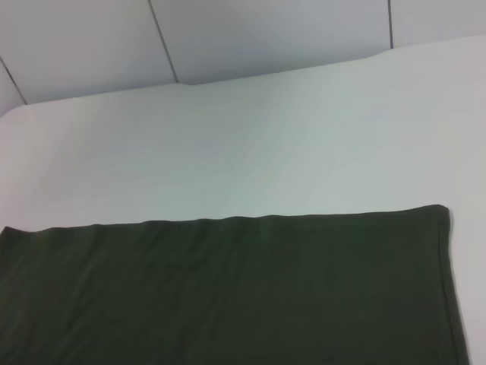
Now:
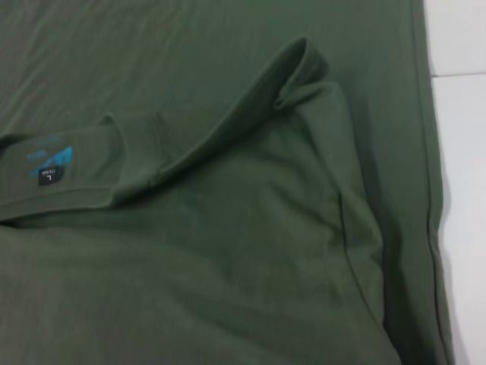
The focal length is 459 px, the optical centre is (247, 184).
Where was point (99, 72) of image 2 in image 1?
[141, 334]
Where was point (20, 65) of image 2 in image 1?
[61, 314]
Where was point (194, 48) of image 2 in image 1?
[237, 319]
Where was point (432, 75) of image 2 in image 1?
out of view
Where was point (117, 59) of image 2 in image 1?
[160, 321]
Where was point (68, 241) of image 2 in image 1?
out of view
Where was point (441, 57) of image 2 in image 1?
out of view
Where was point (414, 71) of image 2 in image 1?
out of view
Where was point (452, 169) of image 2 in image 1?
out of view
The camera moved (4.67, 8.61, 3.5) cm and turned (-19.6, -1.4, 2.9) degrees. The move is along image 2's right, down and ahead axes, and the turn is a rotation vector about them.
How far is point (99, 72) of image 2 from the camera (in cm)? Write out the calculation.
Match in image 1: (141, 334)
Lens distortion: small
Corrected for the turn = (141, 334) rotated by (19.6, 1.4, -2.9) degrees = (161, 176)
Disparity in y = 176 − 72 = 104 px
Pixels from centre = 176 − 184 = -8 px
Depth = (focal length × move down − pixels from centre × move ahead) / disparity = (459 × 8.61 − (-8) × 3.5) / 104 = (3951.99 − (-28)) / 104 = 3979.99 / 104 = 38.3 cm
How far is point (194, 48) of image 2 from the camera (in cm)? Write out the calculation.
Match in image 1: (237, 319)
Lens distortion: small
Corrected for the turn = (237, 319) rotated by (19.6, 1.4, -2.9) degrees = (251, 158)
Disparity in y = 158 − 48 = 110 px
Pixels from centre = 158 − 184 = -26 px
Depth = (focal length × move down − pixels from centre × move ahead) / disparity = (459 × 8.61 − (-26) × 3.5) / 110 = (3951.99 − (-91)) / 110 = 4042.99 / 110 = 36.8 cm
